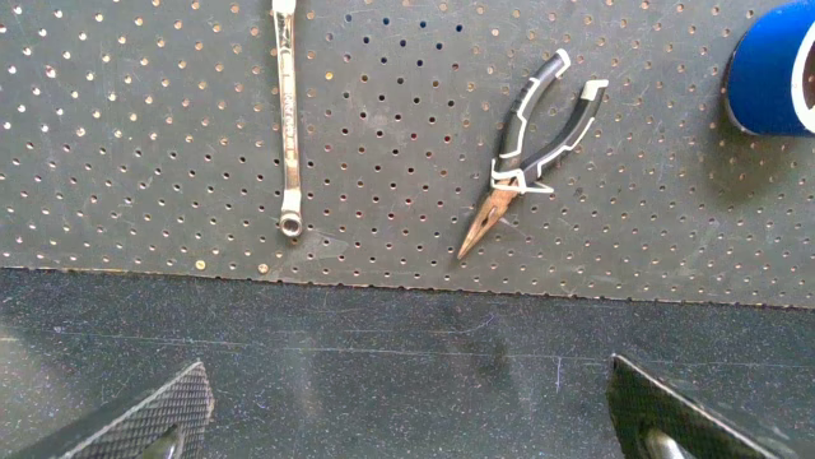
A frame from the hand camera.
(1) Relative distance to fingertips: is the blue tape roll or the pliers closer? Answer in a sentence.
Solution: The pliers sits closer.
